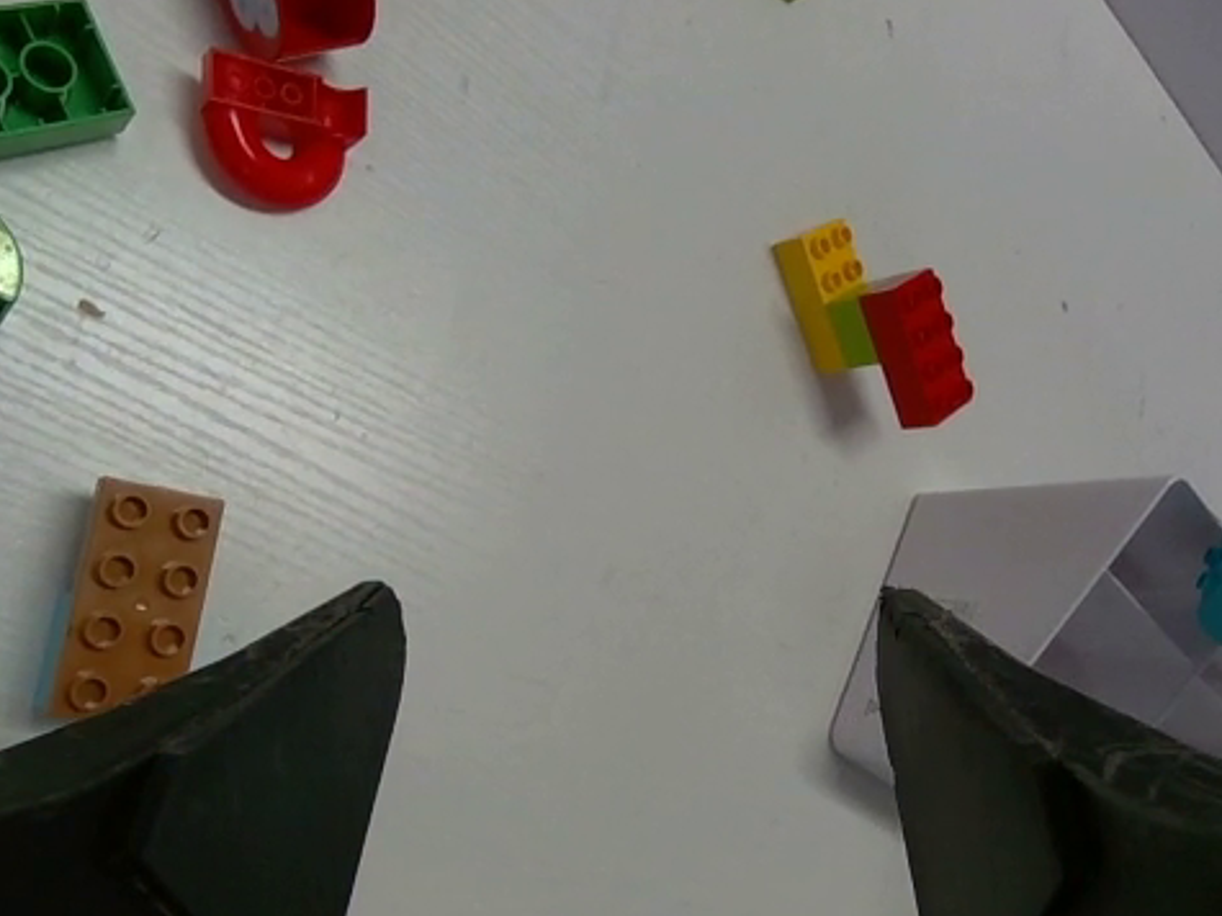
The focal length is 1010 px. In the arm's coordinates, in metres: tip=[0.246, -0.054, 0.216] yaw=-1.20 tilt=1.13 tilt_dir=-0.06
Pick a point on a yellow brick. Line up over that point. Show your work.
Yellow brick: pixel (821, 266)
Spot straight below the gripper: (208, 591)
Error right in the image ~ 0.247 m
Error up in the image ~ 0.146 m
Image right, in the arm's axes = (cos(yaw), sin(yaw)) = (cos(-1.20), sin(-1.20)) = (0.362, -0.932)
Image up, in the arm's axes = (-sin(yaw), cos(yaw)) = (0.932, 0.362)
Move = error right * image right + error up * image up = 0.247 * (0.362, -0.932) + 0.146 * (0.932, 0.362) = (0.225, -0.177) m
Target = tip + move = (0.246, -0.054) + (0.225, -0.177) = (0.471, -0.231) m
Length of the move = sqrt(0.225**2 + (-0.177)**2) = 0.286 m
Lined up to begin with (within 0.02 m)? 0.286 >= 0.02, so no
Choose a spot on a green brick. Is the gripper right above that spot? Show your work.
Green brick: pixel (14, 81)
Spot straight below the gripper: (208, 591)
Error right in the image ~ -0.060 m
Error up in the image ~ 0.135 m
Image right, in the arm's axes = (cos(yaw), sin(yaw)) = (cos(-1.20), sin(-1.20)) = (0.362, -0.932)
Image up, in the arm's axes = (-sin(yaw), cos(yaw)) = (0.932, 0.362)
Move = error right * image right + error up * image up = -0.060 * (0.362, -0.932) + 0.135 * (0.932, 0.362) = (0.104, 0.105) m
Target = tip + move = (0.246, -0.054) + (0.104, 0.105) = (0.350, 0.051) m
Length of the move = sqrt(0.104**2 + 0.105**2) = 0.148 m
Lined up (within 0.02 m)? 0.148 >= 0.02, so no
